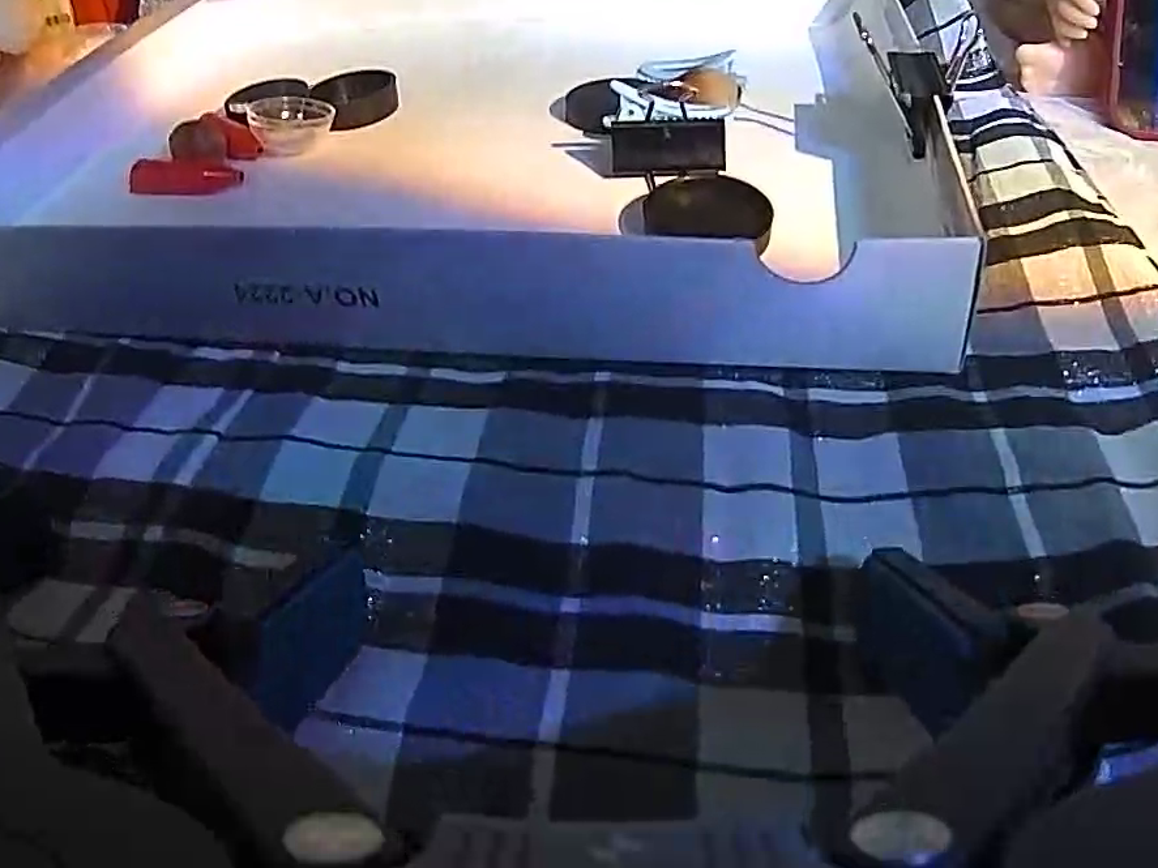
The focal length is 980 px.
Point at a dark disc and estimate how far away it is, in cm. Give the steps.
Pixel: (705, 209)
Edges: (642, 197), (772, 218)
Apparent size = √((772 - 642)² + (218 - 197)²) = 132 px
True size ≈ 3.7 cm
Depth = focal length × true size / apparent size = 980 × 3.7 / 132 = 27.5 cm
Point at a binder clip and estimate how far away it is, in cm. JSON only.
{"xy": [670, 145], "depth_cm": 27.8}
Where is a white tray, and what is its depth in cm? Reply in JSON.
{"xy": [423, 290], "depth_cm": 21.1}
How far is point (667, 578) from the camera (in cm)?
16.9
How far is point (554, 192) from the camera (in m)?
0.28
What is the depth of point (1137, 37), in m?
0.30
